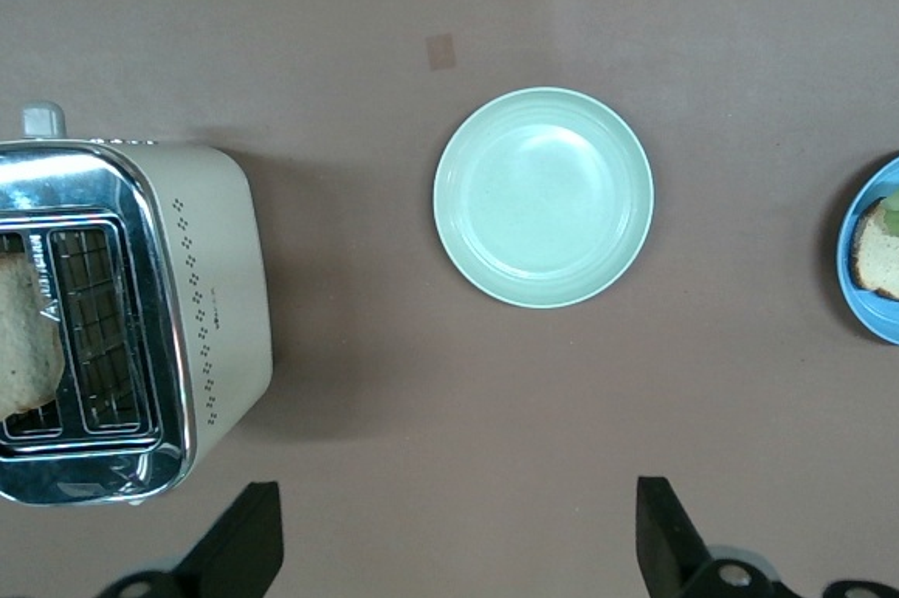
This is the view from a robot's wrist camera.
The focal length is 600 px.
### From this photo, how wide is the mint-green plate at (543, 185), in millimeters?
Around 199 mm, I'd say.

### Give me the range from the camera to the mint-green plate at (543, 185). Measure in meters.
It's roughly 0.557 m from the lens.

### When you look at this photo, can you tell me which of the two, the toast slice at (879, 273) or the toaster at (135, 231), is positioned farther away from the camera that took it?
The toast slice lies farther out.

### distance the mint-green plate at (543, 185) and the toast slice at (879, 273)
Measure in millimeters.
roughly 334 mm

